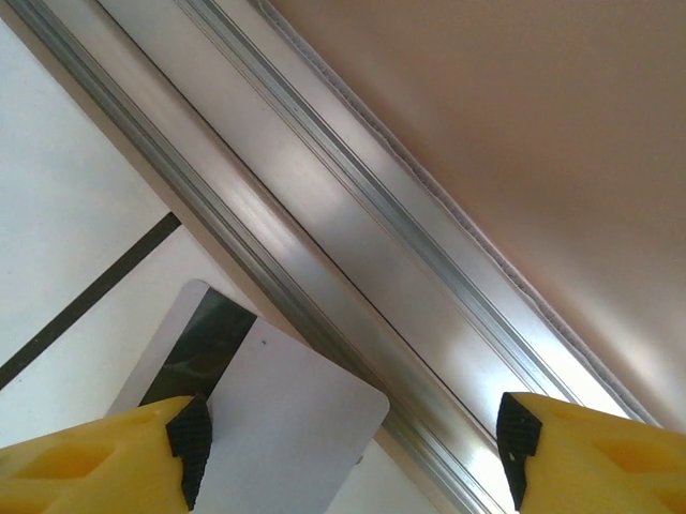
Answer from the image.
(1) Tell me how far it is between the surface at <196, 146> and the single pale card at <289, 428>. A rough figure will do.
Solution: 7 cm
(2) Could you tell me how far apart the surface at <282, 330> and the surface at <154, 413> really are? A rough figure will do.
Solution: 3 cm
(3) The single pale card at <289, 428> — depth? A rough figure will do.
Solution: 9 cm
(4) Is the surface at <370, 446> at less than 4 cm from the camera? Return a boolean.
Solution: false
